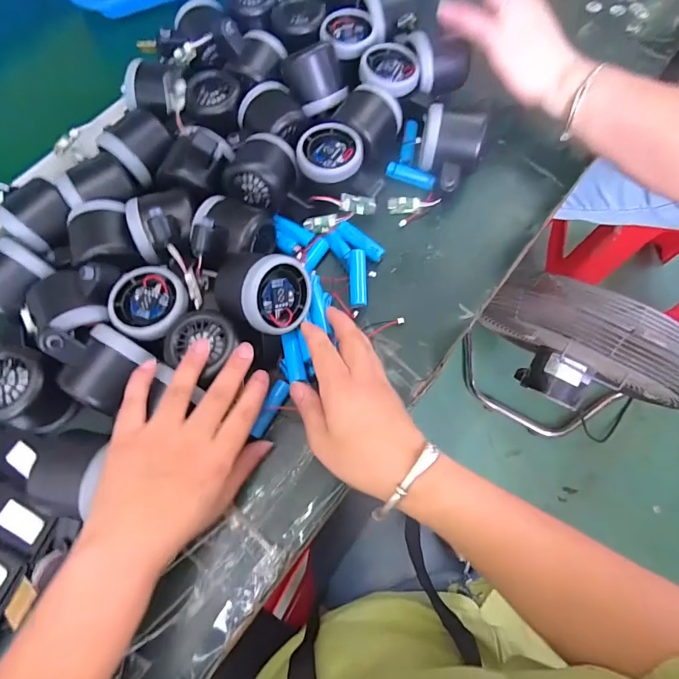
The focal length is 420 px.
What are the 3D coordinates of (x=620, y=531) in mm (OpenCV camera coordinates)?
(655, 447, 975)

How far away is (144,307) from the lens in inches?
12.81

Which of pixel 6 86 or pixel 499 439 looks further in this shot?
pixel 499 439

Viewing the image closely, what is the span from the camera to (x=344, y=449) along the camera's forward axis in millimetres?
261

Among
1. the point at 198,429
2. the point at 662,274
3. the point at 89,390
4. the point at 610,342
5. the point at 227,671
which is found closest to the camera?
the point at 198,429

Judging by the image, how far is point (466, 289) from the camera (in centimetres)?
37.8

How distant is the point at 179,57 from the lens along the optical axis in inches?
16.88

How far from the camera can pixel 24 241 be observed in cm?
34.6

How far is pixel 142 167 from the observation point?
0.382 metres

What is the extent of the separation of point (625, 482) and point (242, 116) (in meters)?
1.148

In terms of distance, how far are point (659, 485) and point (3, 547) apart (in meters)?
1.255

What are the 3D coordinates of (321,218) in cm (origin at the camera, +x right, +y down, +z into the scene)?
(-1.7, -11.4, 39.6)

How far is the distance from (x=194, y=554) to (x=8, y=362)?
19.6 cm

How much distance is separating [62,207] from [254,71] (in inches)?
8.66

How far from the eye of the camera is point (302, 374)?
325mm

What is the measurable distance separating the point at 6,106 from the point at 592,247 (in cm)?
113.5

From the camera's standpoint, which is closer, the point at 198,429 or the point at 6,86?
the point at 198,429

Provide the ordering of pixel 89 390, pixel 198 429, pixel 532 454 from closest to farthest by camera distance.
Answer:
pixel 198 429, pixel 89 390, pixel 532 454

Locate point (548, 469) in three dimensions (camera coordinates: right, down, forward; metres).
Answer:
(0.519, 0.324, 1.039)

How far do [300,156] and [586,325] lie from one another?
550mm

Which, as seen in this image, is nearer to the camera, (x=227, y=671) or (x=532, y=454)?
(x=227, y=671)

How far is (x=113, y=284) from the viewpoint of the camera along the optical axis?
325mm

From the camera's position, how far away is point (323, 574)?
0.499 metres
